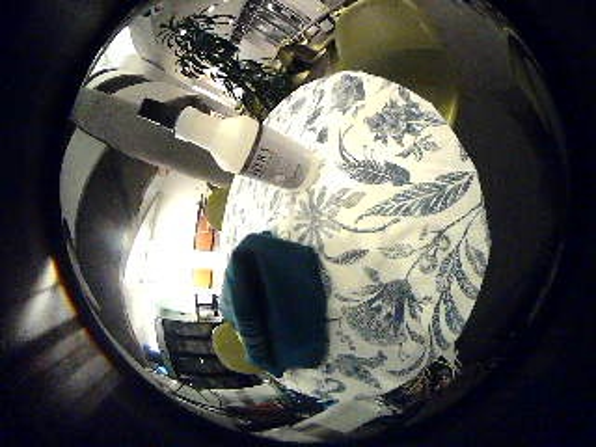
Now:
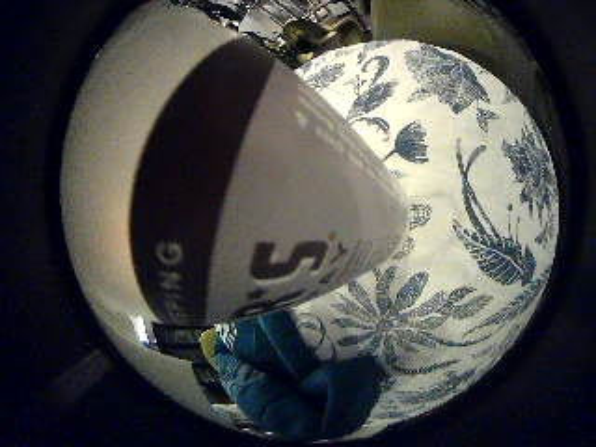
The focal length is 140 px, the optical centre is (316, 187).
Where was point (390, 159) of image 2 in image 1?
[314, 144]
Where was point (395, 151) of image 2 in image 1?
[316, 141]
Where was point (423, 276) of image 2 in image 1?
[325, 187]
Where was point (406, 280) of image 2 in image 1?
[319, 191]
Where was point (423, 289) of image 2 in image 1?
[326, 194]
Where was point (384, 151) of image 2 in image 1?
[313, 142]
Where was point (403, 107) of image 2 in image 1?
[323, 119]
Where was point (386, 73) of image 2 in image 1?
[321, 101]
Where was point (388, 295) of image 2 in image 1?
[313, 201]
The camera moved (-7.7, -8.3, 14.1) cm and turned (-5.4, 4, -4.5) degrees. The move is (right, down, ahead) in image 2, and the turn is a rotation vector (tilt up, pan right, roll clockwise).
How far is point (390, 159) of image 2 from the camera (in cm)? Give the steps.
In image 1: (314, 144)
Lens distortion: too large to triangulate
Depth by eye ≈ 11.1 cm
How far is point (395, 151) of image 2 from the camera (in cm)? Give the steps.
In image 1: (316, 141)
Lens distortion: too large to triangulate
Depth by eye ≈ 10.9 cm
